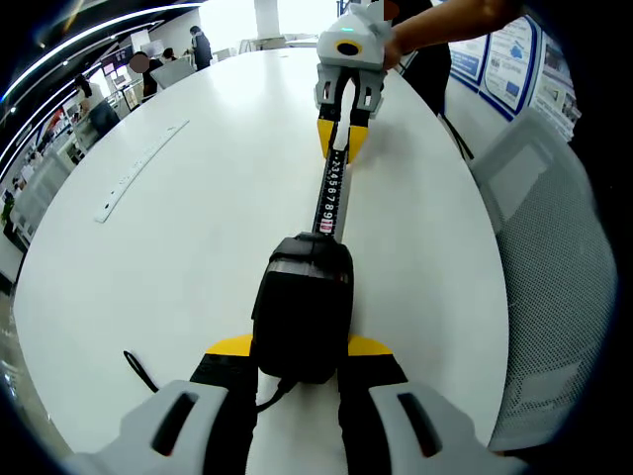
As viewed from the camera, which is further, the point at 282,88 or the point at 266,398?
the point at 282,88

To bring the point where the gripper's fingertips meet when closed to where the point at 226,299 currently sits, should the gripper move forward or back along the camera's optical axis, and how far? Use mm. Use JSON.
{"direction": "forward", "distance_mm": 47}

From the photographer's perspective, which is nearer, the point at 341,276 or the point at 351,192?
the point at 341,276

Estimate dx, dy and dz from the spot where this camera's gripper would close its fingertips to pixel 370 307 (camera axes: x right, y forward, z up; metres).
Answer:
(0.048, 0.043, 0.004)

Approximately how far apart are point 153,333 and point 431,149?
0.449 meters

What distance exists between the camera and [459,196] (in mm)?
227

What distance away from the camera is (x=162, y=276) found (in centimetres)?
17.2

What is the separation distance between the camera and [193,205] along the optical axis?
0.720 ft

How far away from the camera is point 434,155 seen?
274 millimetres

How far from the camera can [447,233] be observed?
19.5 centimetres

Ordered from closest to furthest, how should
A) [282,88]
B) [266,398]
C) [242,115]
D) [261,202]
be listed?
[266,398] < [261,202] < [242,115] < [282,88]

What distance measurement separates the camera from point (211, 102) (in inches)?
16.39

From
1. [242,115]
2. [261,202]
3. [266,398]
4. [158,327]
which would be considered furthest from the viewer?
[242,115]

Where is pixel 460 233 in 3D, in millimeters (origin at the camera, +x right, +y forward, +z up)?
(178, 196, 9)

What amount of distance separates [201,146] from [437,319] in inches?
15.42

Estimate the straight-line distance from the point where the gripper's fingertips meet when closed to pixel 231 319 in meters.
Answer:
0.075

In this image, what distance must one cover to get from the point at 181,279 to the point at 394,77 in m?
0.913

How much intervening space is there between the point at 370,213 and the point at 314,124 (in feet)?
0.665

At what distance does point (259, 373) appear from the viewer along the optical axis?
131 mm

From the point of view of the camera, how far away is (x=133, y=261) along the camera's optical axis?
179 mm

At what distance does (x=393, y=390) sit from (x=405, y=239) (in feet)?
0.522

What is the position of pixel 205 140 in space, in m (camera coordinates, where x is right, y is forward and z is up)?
(-0.176, 0.301, 0.173)

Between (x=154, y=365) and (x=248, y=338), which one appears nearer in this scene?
(x=248, y=338)

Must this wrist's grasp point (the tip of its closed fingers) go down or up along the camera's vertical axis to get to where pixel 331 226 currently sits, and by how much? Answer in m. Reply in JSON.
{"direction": "up", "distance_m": 0.072}

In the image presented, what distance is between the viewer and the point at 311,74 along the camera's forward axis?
1.725 ft

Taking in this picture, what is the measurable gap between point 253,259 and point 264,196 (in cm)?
7.7

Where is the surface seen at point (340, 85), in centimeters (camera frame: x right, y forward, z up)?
(4.2, 20.7, 19.4)
